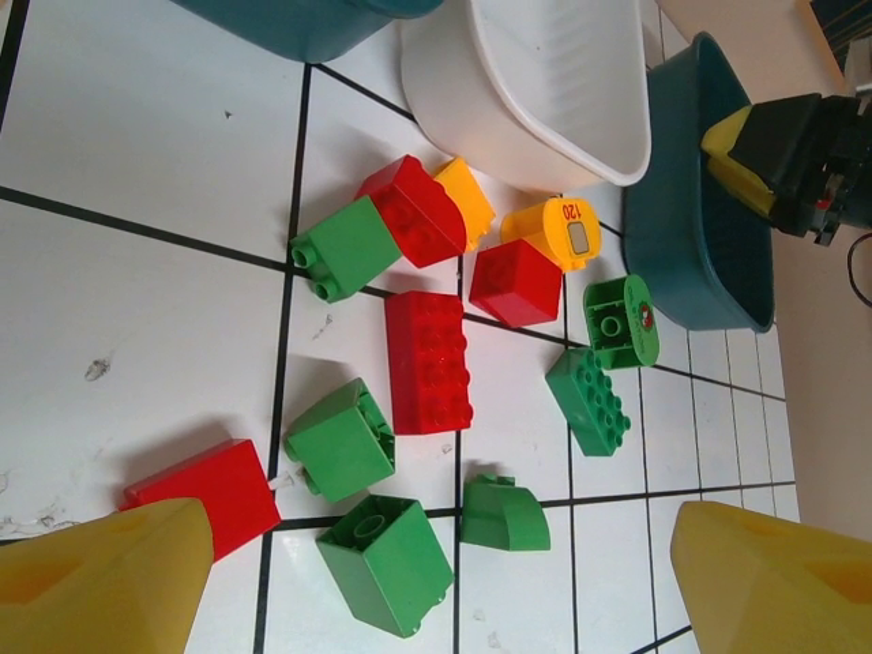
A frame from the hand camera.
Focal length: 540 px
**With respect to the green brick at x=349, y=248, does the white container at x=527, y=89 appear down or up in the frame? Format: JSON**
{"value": "up"}

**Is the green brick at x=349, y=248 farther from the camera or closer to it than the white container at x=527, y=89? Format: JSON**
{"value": "closer"}

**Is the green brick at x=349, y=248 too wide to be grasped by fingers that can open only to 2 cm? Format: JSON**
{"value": true}

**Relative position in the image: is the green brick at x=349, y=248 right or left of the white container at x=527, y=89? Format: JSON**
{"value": "left"}

